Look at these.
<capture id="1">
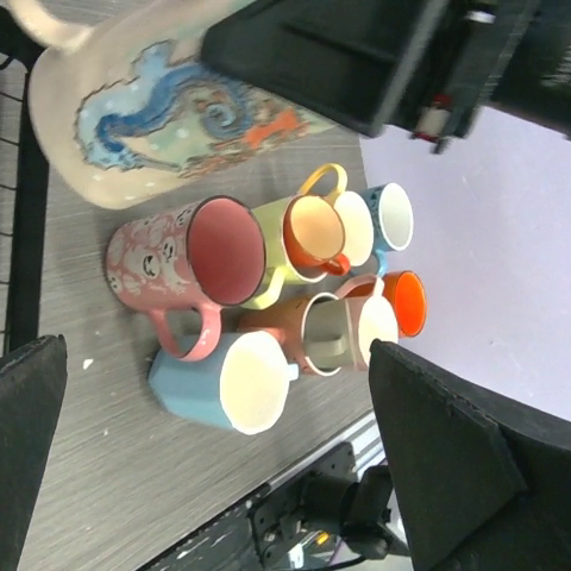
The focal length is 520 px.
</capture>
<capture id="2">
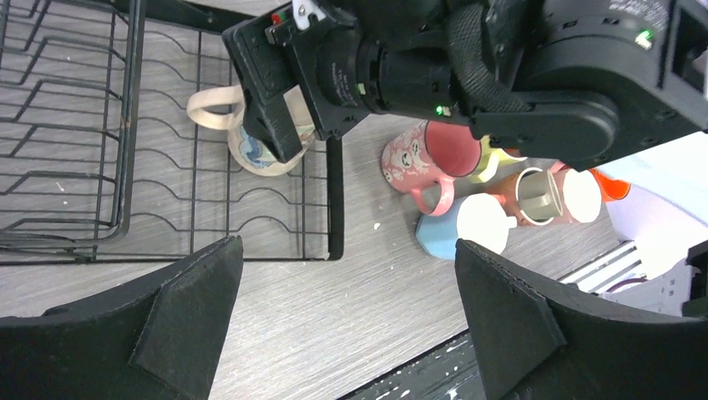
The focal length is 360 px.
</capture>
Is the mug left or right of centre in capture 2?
Right
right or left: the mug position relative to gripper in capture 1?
Left
